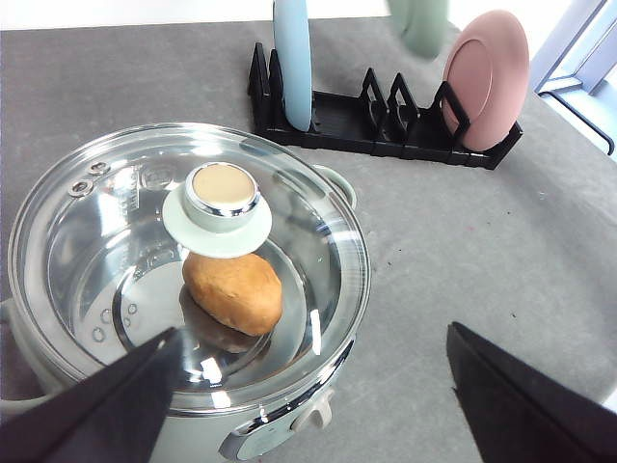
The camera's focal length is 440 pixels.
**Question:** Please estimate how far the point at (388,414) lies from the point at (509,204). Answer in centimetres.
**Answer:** 41.8

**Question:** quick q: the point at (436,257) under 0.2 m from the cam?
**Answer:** no

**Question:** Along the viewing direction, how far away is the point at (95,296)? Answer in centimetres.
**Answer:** 36.9

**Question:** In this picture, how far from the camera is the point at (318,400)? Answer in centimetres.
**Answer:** 30.0

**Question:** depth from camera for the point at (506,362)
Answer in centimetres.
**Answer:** 10.1

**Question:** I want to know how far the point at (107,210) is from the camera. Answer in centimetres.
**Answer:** 35.0

